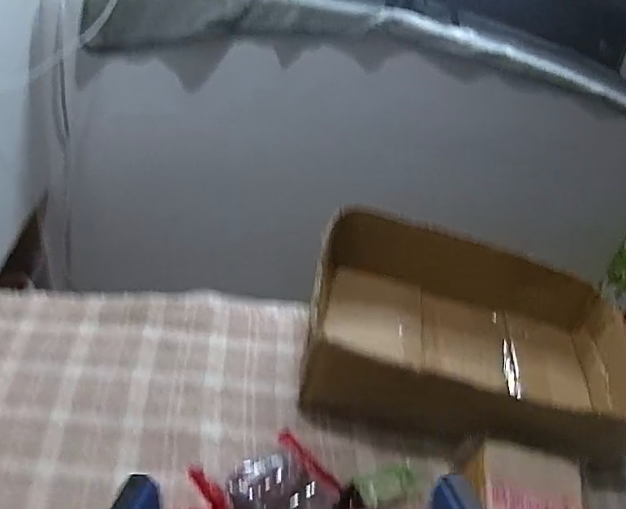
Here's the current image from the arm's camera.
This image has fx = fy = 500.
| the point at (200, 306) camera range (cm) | 37.0 |
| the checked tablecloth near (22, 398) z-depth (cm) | 27.1 |
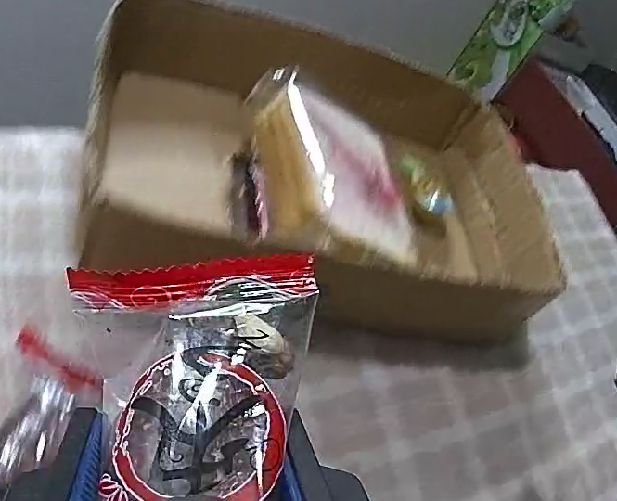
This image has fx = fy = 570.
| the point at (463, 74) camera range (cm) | 99.5 |
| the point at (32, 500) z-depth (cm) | 7.7 |
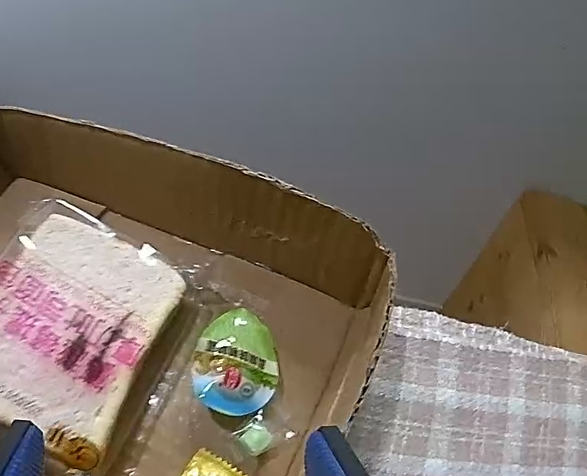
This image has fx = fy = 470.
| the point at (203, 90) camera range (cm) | 64.8 |
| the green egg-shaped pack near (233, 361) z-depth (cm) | 20.1 |
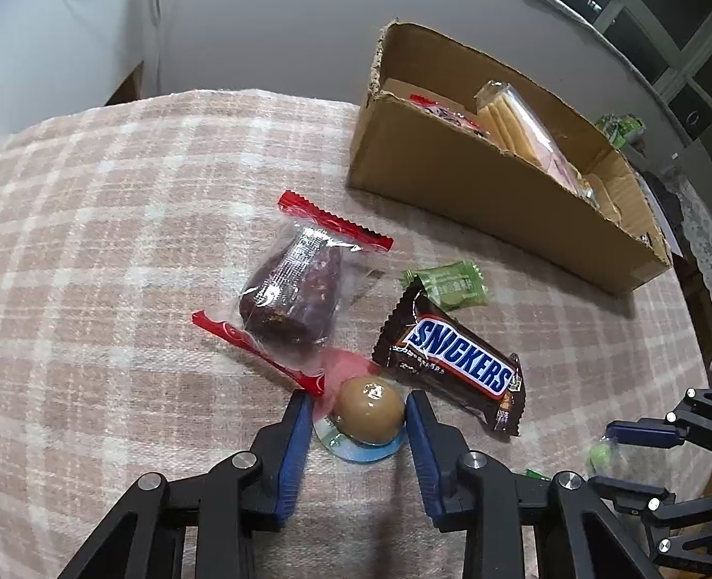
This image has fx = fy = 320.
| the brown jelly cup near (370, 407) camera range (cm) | 11.3 |
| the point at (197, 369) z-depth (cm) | 11.5 |
